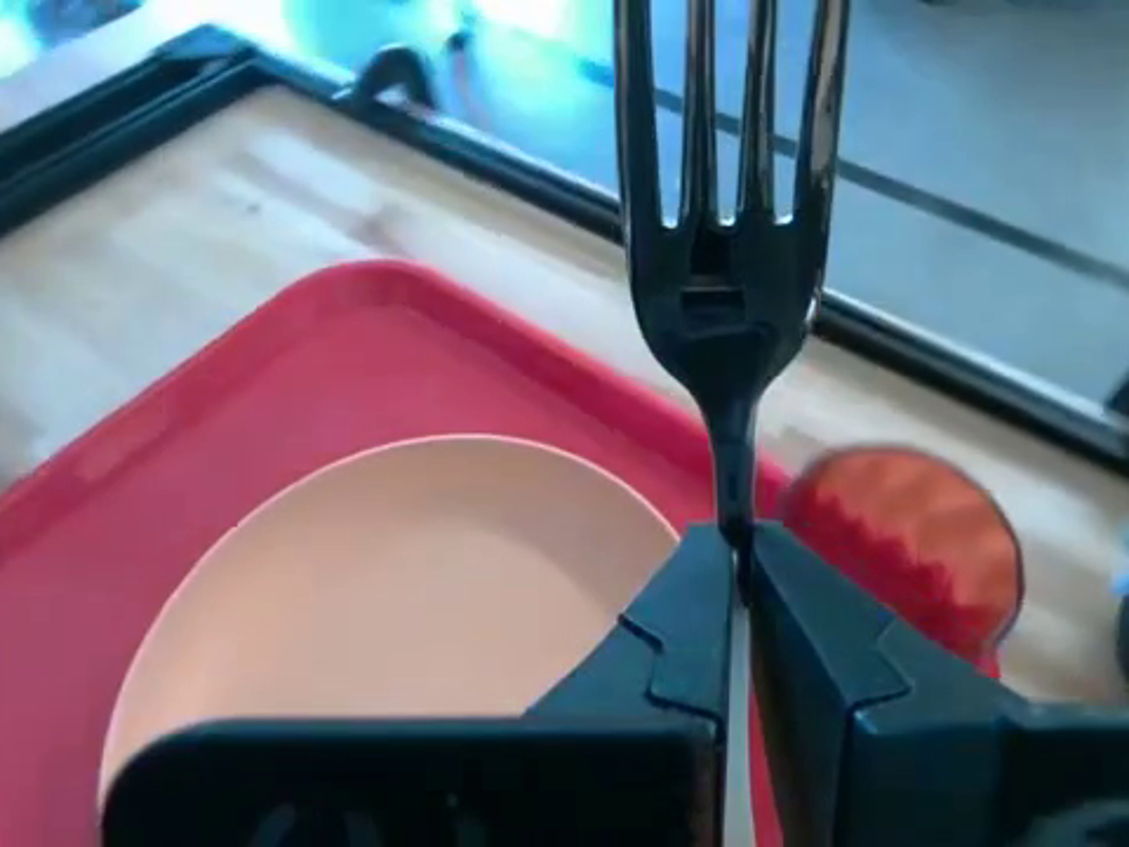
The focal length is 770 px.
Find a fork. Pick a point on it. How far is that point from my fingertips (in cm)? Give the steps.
Where the fingertips would meet: at (739, 555), depth ≈ 10.9 cm
Fork: at (727, 271), depth ≈ 10.3 cm
Ahead = object depth - fingertip depth = 10.3 - 10.9 = -0.6 cm
Right of the fingertips ≈ -0.2 cm
Down from the fingertips ≈ -3.9 cm
Straight-line distance = √(ahead² + right² + down²) = √((-0.6)² + (-0.2)² + (-3.9)²) = 4.0 cm
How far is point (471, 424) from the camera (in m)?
0.435
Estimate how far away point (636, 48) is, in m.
0.099
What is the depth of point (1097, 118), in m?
2.142
